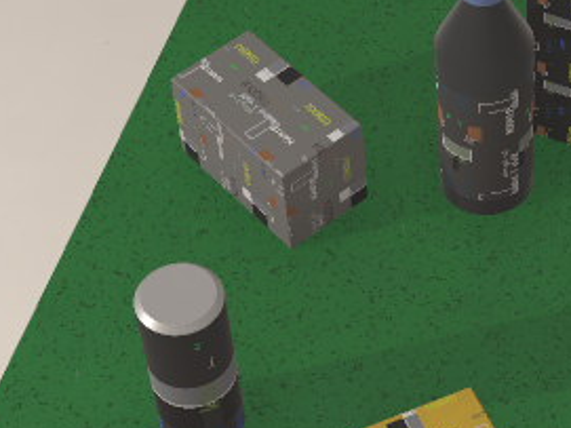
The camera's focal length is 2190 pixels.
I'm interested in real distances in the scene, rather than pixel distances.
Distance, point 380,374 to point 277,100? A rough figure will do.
around 0.2 meters
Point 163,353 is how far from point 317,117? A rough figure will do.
around 0.2 meters
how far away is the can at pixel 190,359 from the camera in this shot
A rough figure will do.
around 1.3 meters
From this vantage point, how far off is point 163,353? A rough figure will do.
around 1.3 meters
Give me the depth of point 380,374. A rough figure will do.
around 1.4 meters
